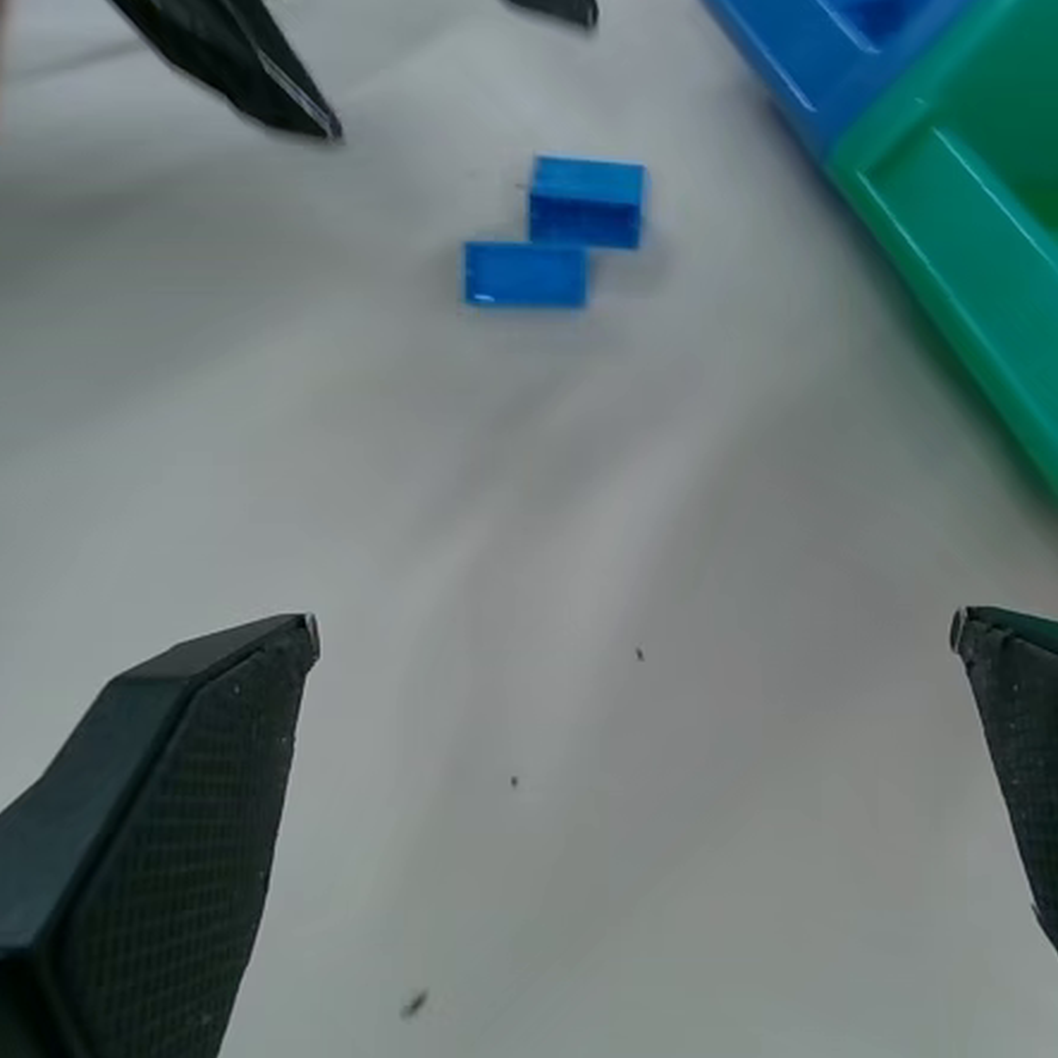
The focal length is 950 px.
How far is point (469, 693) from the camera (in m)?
0.188
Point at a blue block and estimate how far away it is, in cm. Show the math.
Position in the image: (586, 201)
Edges: (531, 198), (641, 207)
Size in the image = √((641 - 531)² + (207 - 198)²) = 110 px
True size ≈ 3.0 cm
Depth = focal length · true size / size in the image = 950 · 3.0 / 110 = 25.9 cm
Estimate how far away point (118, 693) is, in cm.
7.3
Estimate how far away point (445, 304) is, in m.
0.259
